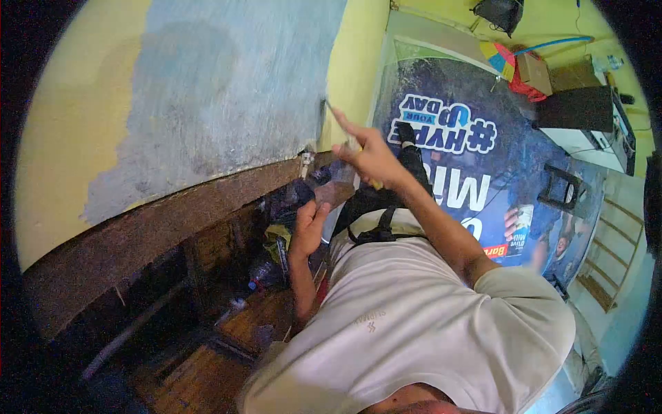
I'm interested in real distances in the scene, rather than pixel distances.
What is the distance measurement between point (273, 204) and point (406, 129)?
45.95 inches

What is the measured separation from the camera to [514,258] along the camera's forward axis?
58.57 inches

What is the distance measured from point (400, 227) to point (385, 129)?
1110 millimetres

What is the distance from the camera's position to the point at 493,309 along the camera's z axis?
0.15m

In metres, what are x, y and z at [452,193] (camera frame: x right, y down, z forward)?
(0.855, -0.094, 1.426)

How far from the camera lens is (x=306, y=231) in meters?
0.39

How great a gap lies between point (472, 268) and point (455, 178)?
1.24m

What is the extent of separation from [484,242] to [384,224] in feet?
5.16

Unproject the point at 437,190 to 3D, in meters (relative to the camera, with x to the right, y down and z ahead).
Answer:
(0.733, -0.112, 1.448)

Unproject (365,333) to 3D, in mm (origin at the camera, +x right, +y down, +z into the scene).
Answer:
(31, 144, 207)

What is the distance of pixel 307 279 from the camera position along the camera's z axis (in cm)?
40.1

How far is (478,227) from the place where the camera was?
1468 mm

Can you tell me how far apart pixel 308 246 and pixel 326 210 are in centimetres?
7.7

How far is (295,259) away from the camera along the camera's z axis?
0.39 metres

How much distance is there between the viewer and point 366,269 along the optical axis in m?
0.33

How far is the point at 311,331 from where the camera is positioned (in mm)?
243

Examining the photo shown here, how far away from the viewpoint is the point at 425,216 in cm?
35.4
